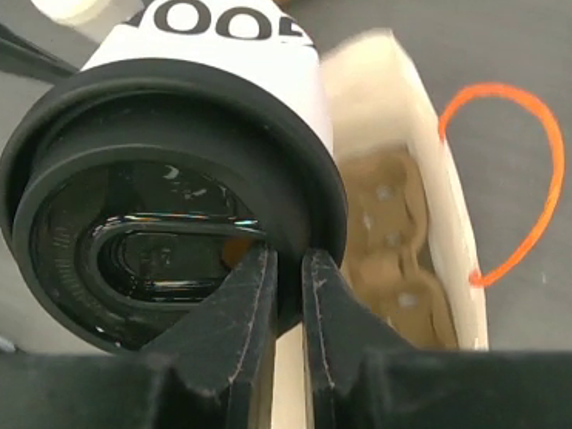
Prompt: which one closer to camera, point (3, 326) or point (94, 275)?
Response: point (94, 275)

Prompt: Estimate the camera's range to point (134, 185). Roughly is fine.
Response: approx. 14 centimeters

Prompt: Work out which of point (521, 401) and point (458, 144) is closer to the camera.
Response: point (521, 401)

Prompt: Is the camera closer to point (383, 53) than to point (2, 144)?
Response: yes

